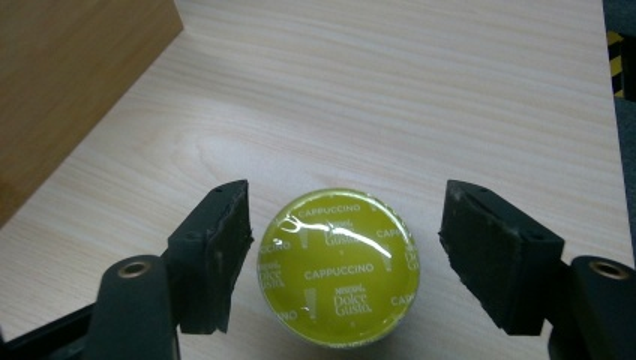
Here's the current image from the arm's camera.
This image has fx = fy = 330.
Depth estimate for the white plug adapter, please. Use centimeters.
white plug adapter not found
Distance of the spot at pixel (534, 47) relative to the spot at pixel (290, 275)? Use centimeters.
22 centimetres
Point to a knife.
not in view
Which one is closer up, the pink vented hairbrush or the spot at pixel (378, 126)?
no pink vented hairbrush visible
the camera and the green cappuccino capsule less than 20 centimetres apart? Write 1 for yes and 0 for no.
1
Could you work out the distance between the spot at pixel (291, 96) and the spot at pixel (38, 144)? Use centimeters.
13 centimetres
